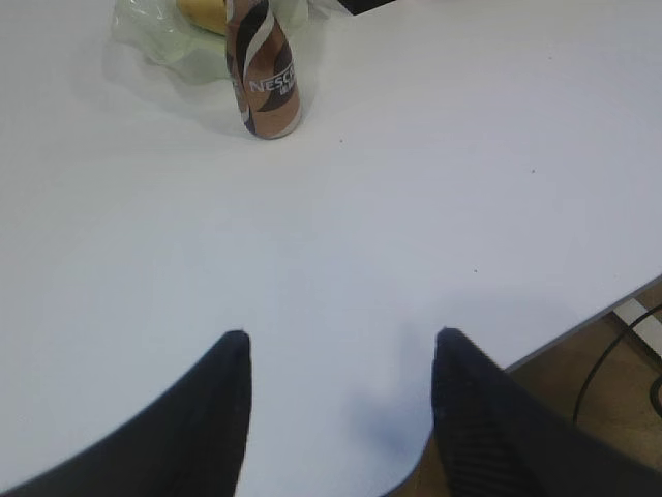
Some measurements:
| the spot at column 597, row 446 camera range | 7 cm |
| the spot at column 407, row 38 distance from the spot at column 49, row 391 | 48 cm |
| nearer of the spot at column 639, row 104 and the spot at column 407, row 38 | the spot at column 639, row 104 |
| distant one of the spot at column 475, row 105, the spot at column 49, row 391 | the spot at column 475, row 105 |
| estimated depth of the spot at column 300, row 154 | 47 cm |
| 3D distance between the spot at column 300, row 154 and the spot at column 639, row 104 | 32 cm |
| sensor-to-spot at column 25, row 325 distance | 38 cm |
